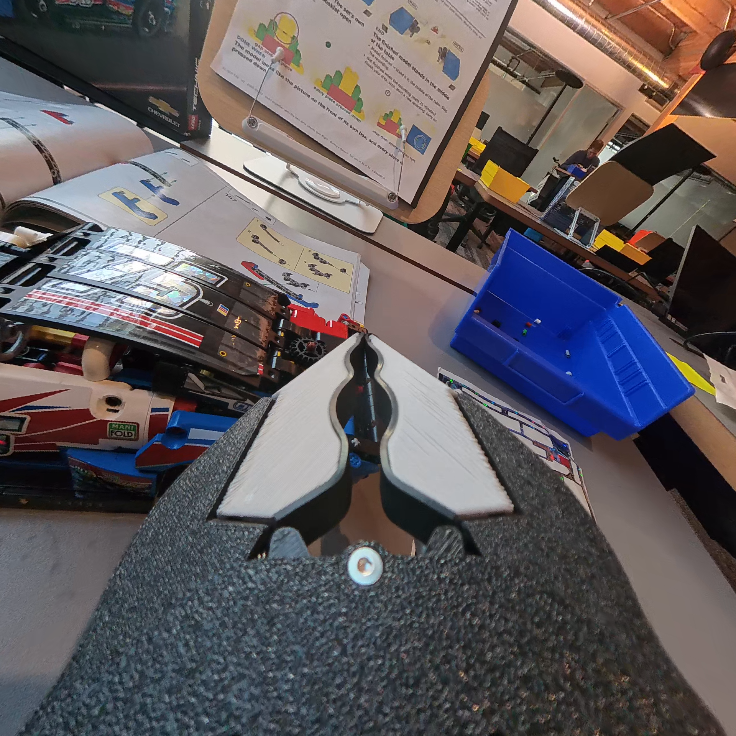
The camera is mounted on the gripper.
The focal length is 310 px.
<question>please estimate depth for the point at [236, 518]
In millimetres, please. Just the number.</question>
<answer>63</answer>
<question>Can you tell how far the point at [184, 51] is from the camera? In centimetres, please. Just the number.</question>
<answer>39.5</answer>
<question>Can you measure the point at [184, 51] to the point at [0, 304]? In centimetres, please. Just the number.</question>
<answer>49.2</answer>
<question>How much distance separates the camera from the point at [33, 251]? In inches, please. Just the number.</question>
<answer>5.6</answer>
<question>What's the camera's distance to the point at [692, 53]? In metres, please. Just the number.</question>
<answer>4.735</answer>
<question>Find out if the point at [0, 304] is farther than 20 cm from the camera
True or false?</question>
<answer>false</answer>
